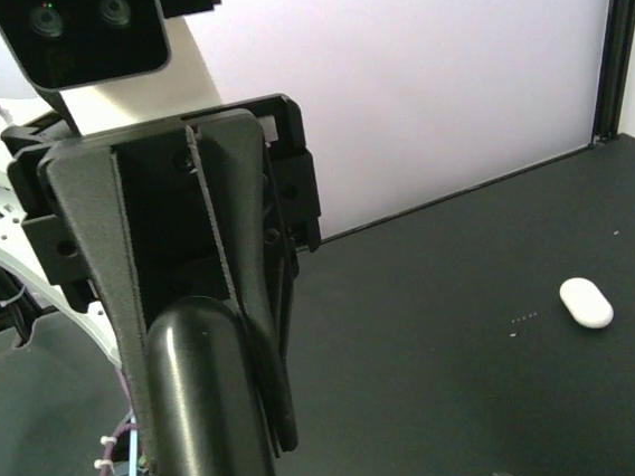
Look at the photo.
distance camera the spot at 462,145 It's 798 mm away.
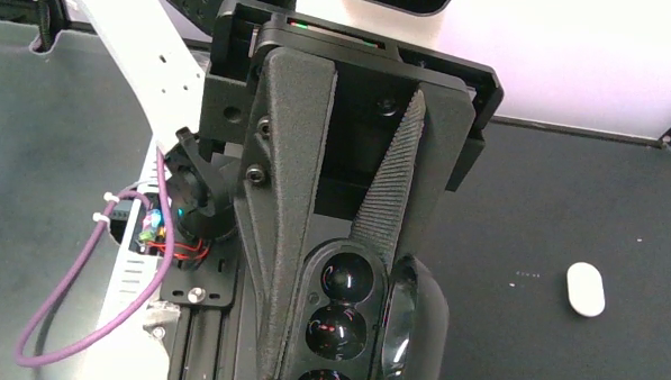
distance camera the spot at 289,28 It's 153 mm away.
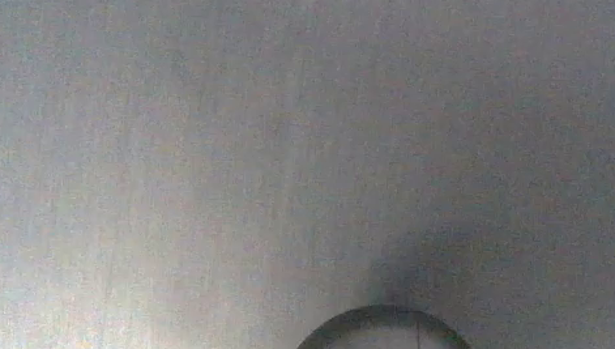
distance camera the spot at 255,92 It's 136 mm away.
